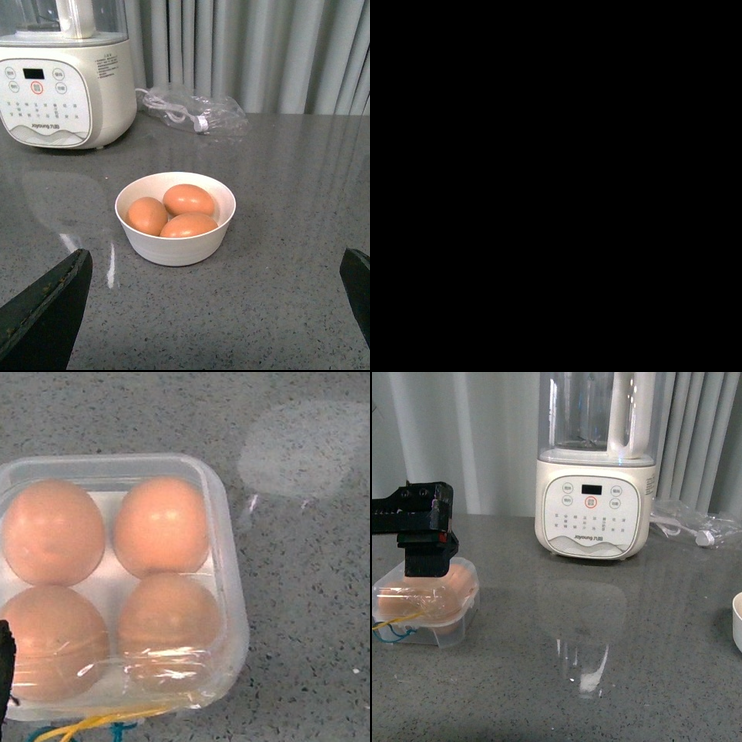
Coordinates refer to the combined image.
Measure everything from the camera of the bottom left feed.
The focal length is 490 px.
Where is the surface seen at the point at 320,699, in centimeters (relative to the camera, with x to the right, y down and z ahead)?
(6.0, 6.3, 22.4)

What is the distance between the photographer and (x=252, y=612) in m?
0.240

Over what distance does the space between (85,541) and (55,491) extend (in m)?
0.022

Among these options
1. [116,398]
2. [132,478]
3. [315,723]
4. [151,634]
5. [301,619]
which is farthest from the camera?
[116,398]

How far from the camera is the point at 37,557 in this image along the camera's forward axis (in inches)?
6.89

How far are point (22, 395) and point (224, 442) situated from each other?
4.88 inches

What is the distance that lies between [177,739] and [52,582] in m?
0.086

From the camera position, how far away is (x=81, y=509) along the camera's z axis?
0.185 metres

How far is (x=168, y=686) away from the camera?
175mm

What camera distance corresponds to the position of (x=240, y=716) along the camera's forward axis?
0.707 feet

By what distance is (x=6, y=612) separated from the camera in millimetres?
164

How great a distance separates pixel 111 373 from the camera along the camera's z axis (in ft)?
1.004

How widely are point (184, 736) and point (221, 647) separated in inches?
2.20

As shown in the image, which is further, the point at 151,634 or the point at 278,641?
the point at 278,641

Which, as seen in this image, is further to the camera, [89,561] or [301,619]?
[301,619]

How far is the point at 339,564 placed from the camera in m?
0.260

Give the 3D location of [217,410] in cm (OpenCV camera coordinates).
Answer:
(2.0, -9.1, 30.3)
